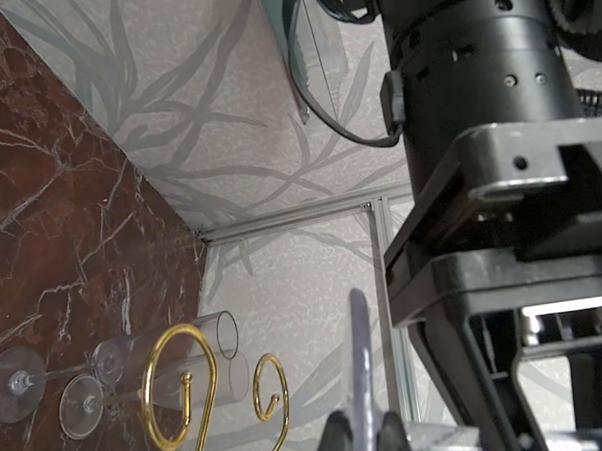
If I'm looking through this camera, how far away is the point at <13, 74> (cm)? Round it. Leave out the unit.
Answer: 59
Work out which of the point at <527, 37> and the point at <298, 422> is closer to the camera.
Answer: point at <527, 37>
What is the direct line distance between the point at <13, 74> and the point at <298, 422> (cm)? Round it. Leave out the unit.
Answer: 63
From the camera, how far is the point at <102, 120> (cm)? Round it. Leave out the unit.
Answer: 80
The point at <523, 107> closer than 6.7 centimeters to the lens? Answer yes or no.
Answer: No.
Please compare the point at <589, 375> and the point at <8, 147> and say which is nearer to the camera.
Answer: point at <589, 375>
